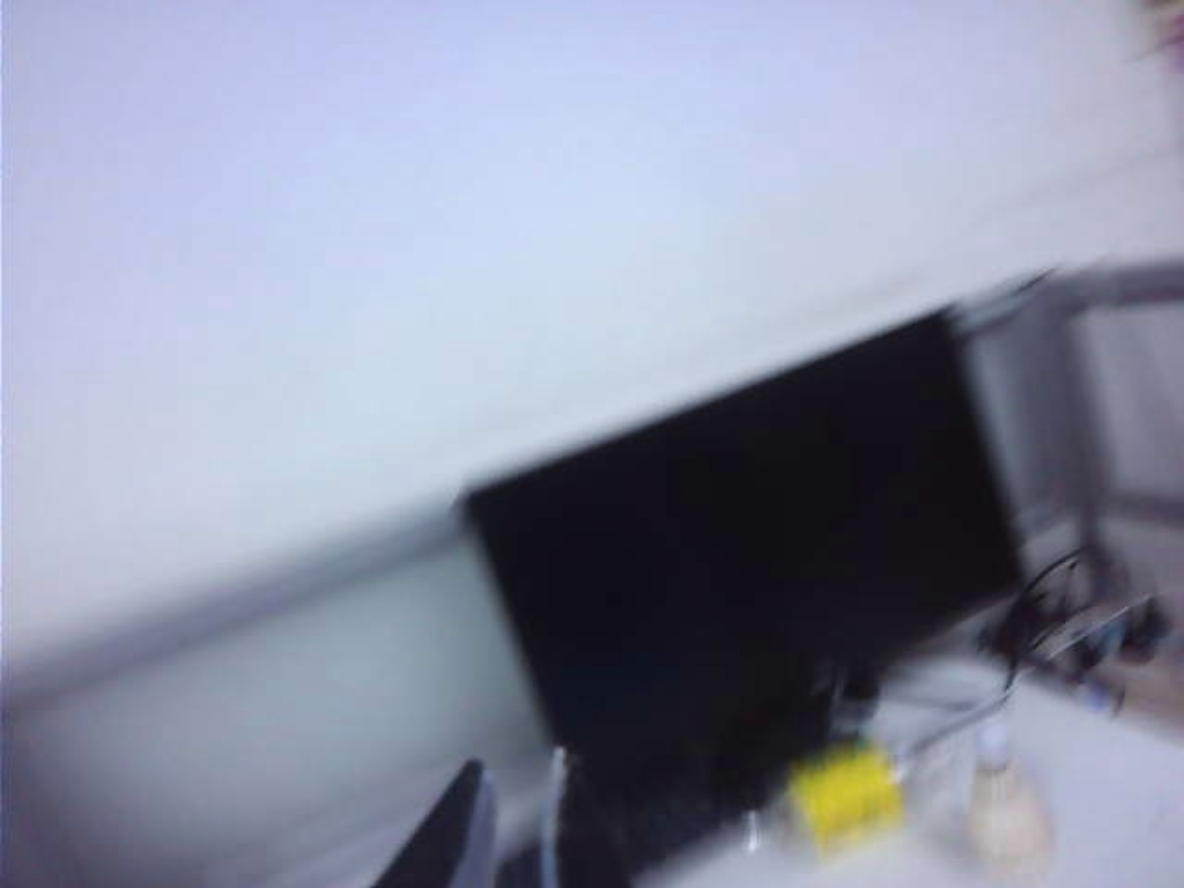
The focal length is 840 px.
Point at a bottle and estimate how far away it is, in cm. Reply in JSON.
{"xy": [1009, 818], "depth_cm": 64.9}
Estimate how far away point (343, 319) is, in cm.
79.5
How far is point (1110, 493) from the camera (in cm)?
104.8
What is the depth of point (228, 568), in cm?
76.1
